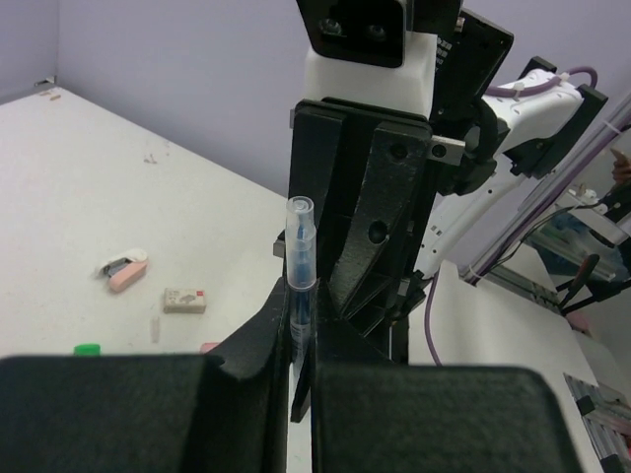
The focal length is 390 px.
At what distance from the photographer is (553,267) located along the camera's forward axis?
1.365m

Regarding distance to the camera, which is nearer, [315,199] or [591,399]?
[315,199]

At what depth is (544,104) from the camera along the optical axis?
0.371m

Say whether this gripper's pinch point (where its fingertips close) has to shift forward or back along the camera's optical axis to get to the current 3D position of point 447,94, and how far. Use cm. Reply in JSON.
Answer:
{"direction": "forward", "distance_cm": 7.1}

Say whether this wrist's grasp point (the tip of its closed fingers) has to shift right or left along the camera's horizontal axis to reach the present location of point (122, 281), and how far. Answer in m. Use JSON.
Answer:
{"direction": "left", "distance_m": 0.252}

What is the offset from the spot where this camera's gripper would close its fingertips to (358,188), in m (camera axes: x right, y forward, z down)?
(0.024, 0.021, -0.047)

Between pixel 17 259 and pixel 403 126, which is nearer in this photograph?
pixel 403 126

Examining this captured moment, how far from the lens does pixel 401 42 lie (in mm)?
143

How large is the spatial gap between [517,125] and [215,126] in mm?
650

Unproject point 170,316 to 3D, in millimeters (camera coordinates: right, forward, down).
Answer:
(-204, 515, 104)

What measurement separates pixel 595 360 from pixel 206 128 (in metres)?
2.533

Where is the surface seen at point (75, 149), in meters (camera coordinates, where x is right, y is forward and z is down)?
(-0.435, 0.671, -0.159)

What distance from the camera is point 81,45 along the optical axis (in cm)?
78.3

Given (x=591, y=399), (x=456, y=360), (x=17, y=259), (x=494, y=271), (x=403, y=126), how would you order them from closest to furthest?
(x=403, y=126)
(x=17, y=259)
(x=456, y=360)
(x=591, y=399)
(x=494, y=271)

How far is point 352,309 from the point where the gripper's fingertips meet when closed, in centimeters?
3.2

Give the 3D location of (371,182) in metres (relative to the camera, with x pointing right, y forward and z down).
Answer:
(0.020, 0.157, -0.023)

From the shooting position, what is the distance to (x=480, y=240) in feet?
2.897

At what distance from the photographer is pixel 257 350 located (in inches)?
3.20

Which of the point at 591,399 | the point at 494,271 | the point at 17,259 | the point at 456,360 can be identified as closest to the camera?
the point at 17,259

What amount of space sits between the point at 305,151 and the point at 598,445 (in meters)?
0.836

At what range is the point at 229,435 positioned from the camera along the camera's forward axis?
46mm

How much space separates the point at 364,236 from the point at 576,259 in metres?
1.446

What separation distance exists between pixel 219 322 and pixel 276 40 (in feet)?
1.732

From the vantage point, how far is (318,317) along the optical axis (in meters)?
0.102

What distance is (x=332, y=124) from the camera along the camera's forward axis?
0.156 meters

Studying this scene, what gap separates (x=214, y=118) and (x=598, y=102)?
0.681 metres

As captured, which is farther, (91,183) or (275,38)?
(275,38)
